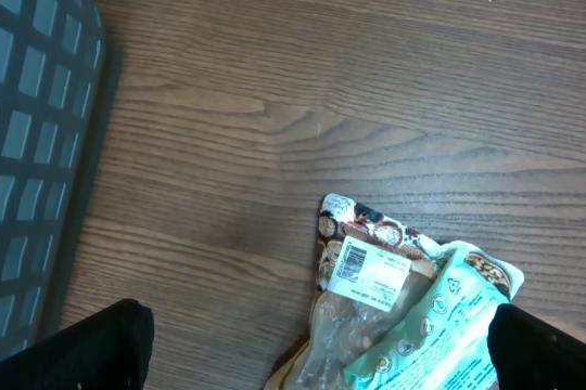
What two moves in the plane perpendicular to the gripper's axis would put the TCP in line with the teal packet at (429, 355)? Right by 2.8 inches, then down by 4.6 inches.
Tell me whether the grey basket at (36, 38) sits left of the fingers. Yes.
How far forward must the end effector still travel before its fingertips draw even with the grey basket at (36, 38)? About 5.4 inches.
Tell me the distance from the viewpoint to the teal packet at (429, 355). About 8.7 inches.
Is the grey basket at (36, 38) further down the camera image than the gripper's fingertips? No.
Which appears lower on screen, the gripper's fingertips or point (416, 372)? Point (416, 372).
